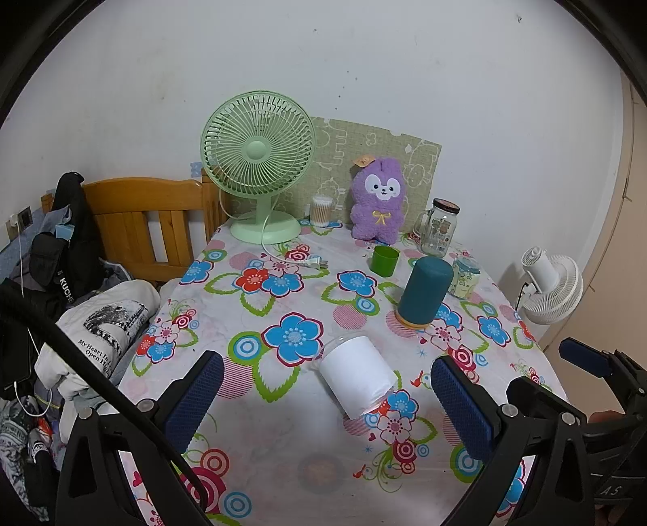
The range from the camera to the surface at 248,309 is 366 mm.
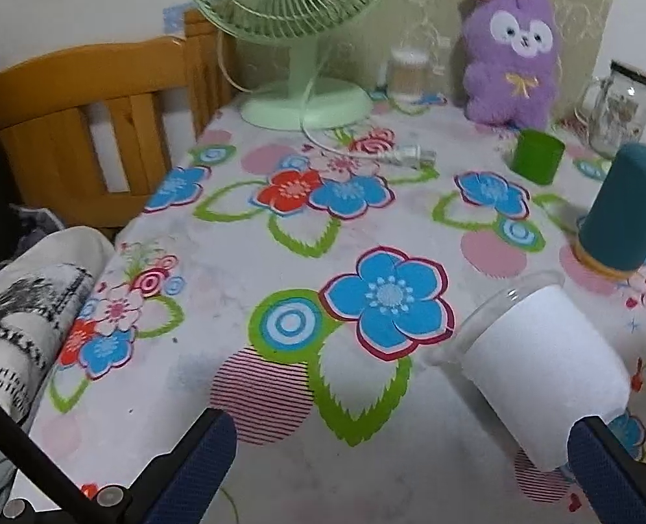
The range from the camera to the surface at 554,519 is 138 mm.
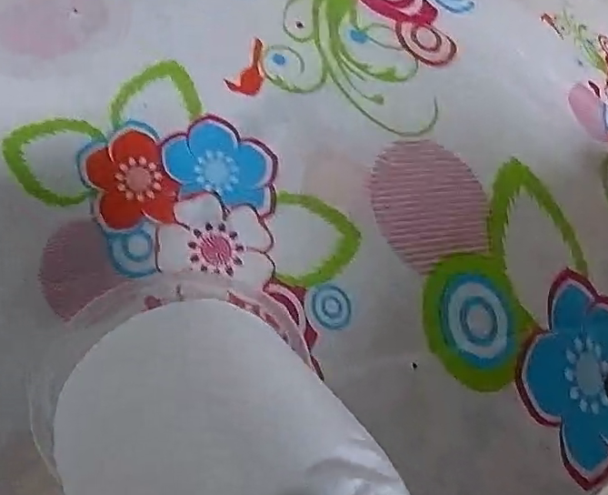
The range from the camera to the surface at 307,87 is 227 mm.
